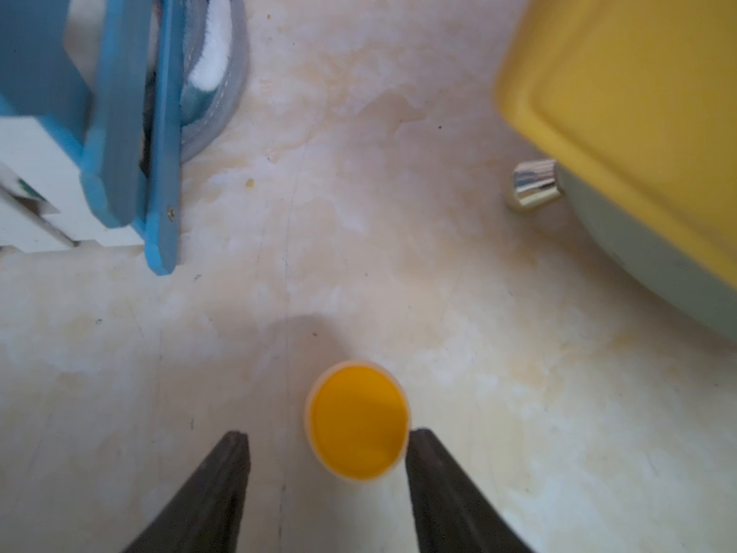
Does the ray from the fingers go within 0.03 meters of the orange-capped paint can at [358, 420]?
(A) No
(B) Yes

(B) Yes

